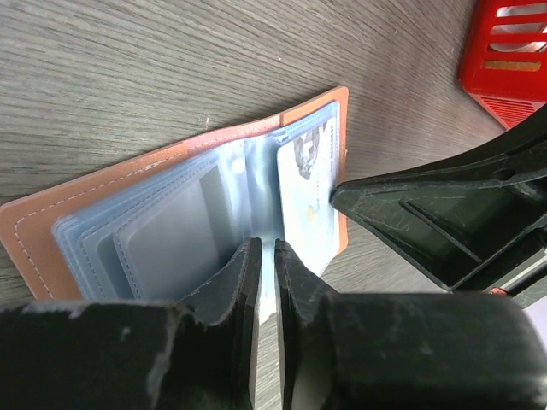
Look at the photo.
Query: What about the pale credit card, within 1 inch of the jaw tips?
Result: No
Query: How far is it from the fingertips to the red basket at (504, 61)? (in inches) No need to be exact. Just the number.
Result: 11
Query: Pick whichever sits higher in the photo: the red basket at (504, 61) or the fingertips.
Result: The red basket at (504, 61)
